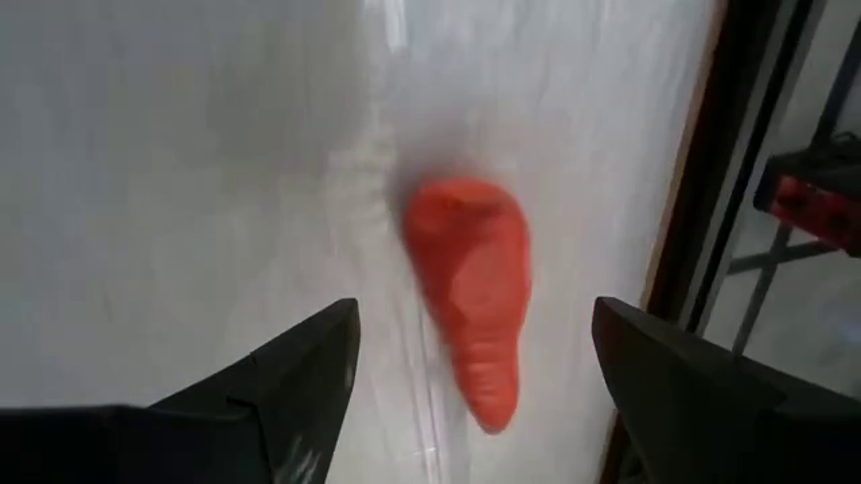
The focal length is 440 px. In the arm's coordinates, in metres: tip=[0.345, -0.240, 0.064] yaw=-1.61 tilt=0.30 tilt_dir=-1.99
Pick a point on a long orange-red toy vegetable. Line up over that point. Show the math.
Long orange-red toy vegetable: pixel (464, 222)
Spot straight below the gripper: (443, 266)
Error right in the picture: about 0.008 m
Error up in the picture: about 0.012 m
Picture right, in the arm's axes = (cos(yaw), sin(yaw)) = (cos(-1.61), sin(-1.61)) = (-0.039, -0.999)
Picture up, in the arm's axes = (-sin(yaw), cos(yaw)) = (0.999, -0.039)
Move = error right * picture right + error up * picture up = 0.008 * (-0.039, -0.999) + 0.012 * (0.999, -0.039) = (0.012, -0.008) m
Target = tip + move = (0.345, -0.240) + (0.012, -0.008) = (0.357, -0.248) m
Distance to move = sqrt(0.012^2 + (-0.008)^2) = 0.014 m
Lined up before the move (within 0.02 m)? 0.014 < 0.02, so yes
